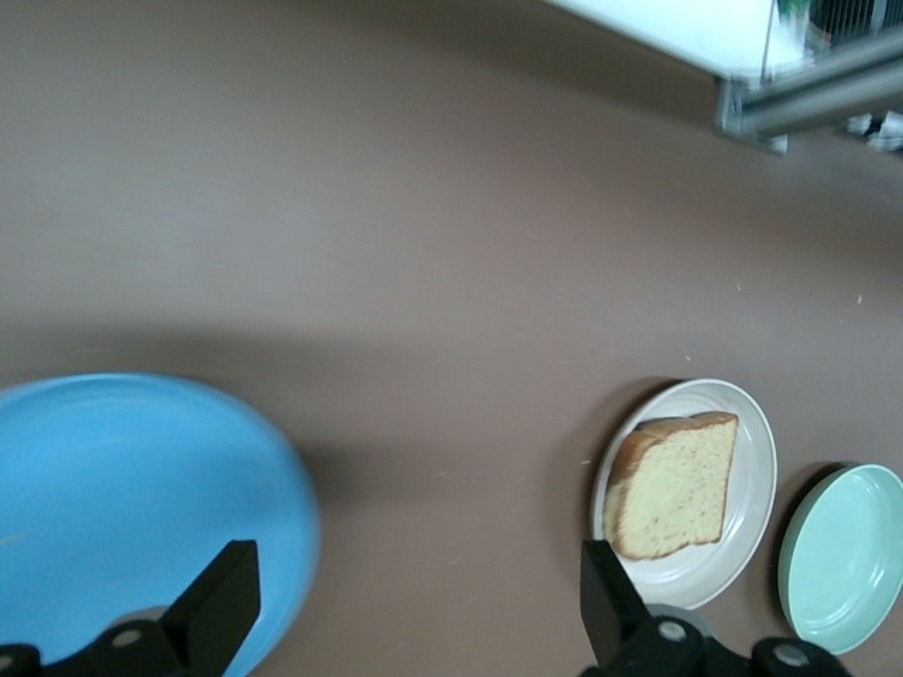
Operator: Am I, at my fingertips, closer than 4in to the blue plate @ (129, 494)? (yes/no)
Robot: No
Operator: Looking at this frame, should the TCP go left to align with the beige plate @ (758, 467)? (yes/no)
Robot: No
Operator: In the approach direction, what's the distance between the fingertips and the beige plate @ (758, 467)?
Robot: 32.5cm
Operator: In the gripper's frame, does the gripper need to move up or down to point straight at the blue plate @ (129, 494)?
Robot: Down
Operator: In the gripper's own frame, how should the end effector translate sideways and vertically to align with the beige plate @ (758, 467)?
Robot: Right by 28.5cm and down by 7.9cm
